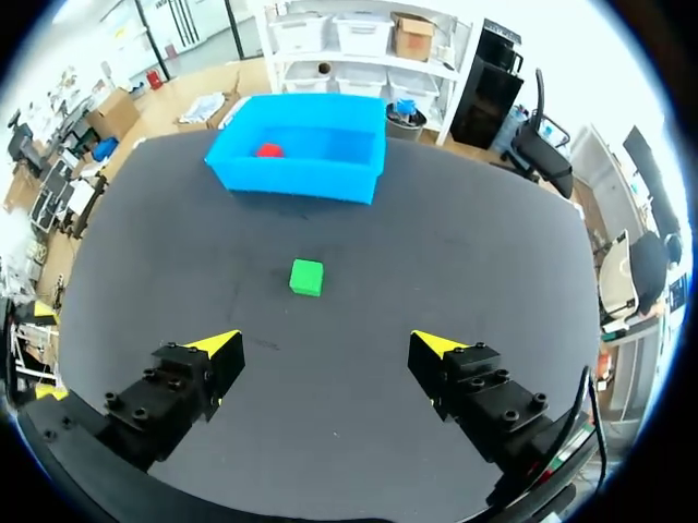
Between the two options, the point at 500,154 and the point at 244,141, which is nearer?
the point at 244,141

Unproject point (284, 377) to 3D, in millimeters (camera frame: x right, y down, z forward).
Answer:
(-55, 130, 215)

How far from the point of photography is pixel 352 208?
0.292m

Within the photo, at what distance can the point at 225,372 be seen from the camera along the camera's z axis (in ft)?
0.249

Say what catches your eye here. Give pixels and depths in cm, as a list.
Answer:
- blue box [300, 180]: 26.9 cm

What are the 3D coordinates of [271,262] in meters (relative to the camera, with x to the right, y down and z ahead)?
(-0.077, 0.009, 0.266)

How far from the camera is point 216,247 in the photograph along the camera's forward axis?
275mm

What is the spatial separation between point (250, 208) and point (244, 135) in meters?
0.139

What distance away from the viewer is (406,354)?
22.3 cm

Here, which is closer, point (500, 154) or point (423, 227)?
point (423, 227)

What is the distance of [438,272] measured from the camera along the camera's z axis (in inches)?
10.09

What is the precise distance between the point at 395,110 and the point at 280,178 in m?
1.176

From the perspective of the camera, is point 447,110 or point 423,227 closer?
point 423,227

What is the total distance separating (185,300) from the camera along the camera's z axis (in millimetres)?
247

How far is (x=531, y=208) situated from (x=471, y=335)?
26.6cm

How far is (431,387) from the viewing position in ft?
0.266

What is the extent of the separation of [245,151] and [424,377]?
0.386m

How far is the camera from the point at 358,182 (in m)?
0.256
